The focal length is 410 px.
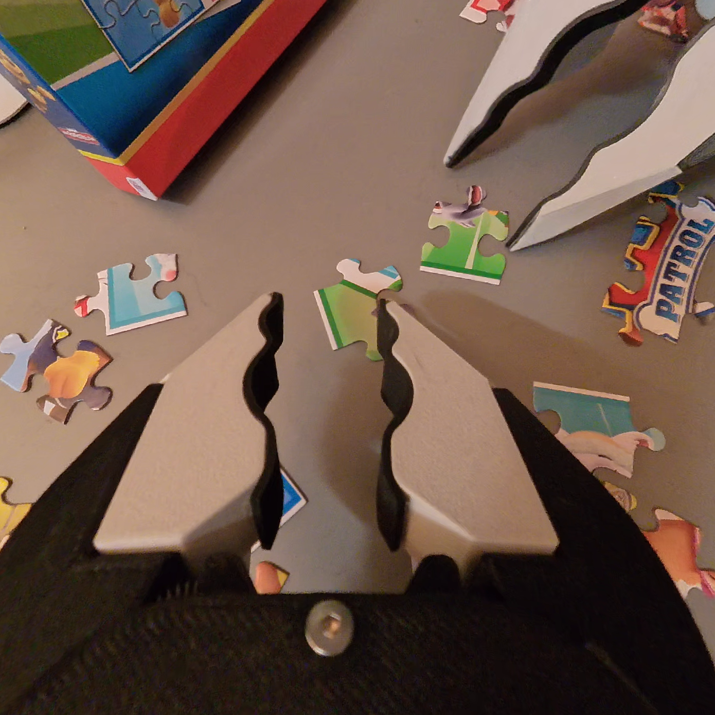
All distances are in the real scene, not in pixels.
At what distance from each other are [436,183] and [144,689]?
210 millimetres

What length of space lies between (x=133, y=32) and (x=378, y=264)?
0.435ft

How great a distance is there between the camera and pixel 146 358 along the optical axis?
0.596ft

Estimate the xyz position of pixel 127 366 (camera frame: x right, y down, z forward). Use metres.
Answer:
(-0.103, 0.004, 0.181)

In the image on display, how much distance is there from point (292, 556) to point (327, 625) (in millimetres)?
119

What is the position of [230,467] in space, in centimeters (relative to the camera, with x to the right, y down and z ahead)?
(-2.3, 2.0, 7.5)

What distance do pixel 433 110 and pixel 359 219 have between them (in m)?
0.075

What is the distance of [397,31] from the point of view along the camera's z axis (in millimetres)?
229

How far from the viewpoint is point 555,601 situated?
0.059 metres

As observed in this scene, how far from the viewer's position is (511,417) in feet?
0.292

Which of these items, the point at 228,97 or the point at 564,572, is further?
the point at 228,97

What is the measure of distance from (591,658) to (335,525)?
4.89 inches

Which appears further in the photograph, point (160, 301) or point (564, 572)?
point (160, 301)

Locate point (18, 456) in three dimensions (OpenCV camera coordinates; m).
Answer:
(-0.144, 0.042, 0.171)

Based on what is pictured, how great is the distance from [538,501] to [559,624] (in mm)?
19

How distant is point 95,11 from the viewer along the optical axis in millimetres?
140

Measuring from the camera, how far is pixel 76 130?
0.161 m

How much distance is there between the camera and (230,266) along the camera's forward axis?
0.634 ft

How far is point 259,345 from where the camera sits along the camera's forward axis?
0.348 ft

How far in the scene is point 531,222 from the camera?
0.572 feet

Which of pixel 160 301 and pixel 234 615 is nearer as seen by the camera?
pixel 234 615
